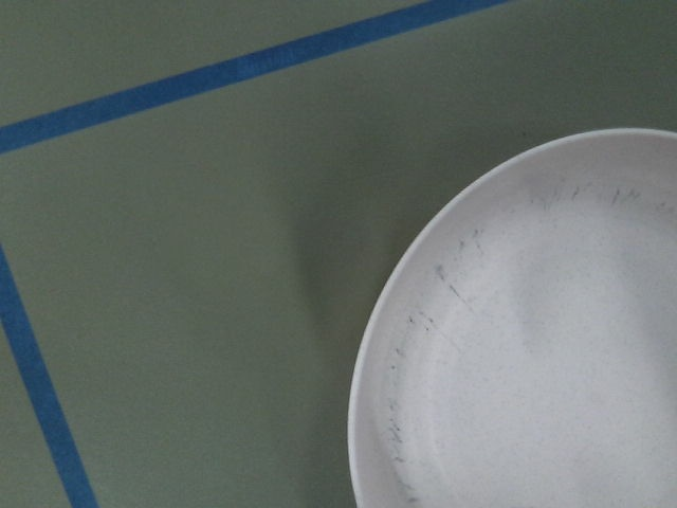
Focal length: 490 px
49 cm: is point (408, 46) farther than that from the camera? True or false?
false
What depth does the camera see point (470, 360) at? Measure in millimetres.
203 mm
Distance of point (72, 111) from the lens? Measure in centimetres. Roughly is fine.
19 cm
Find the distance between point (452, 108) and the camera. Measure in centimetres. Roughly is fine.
21 cm
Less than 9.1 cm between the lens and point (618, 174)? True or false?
false
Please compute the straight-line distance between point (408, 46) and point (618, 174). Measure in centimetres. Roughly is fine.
10 cm
